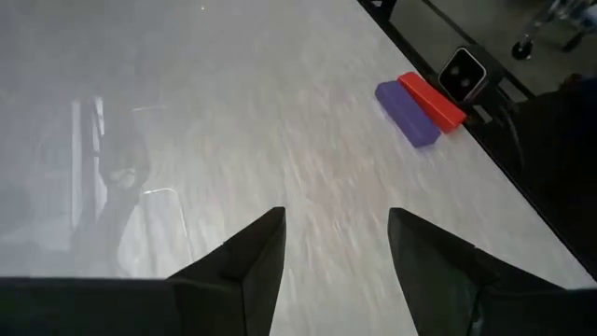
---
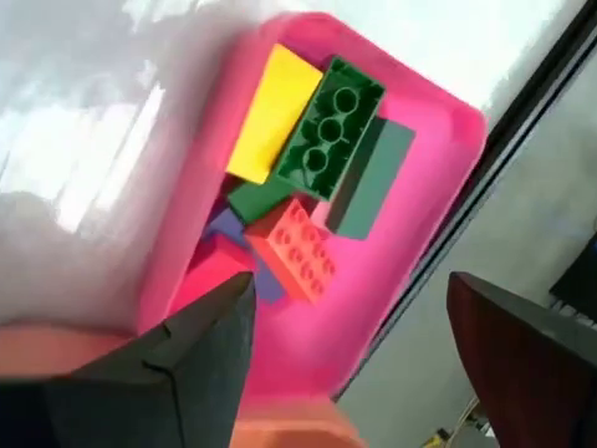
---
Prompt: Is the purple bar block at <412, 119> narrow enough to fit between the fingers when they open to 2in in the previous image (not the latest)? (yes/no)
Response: yes

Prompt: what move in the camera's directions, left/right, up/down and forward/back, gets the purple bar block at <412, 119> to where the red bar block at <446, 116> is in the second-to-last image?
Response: 1.4in right; 0.2in up; 0.3in forward

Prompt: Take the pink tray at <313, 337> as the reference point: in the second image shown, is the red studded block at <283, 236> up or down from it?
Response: up

